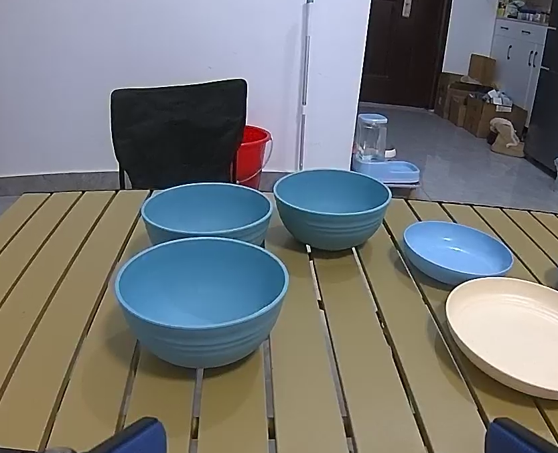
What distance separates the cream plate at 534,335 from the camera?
0.46 metres
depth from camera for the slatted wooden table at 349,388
0.38 metres
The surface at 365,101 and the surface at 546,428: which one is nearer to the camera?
the surface at 546,428
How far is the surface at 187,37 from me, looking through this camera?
1.84 metres
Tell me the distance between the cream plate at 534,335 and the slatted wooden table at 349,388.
0.22 metres
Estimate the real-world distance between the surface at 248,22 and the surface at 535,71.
2.52 metres
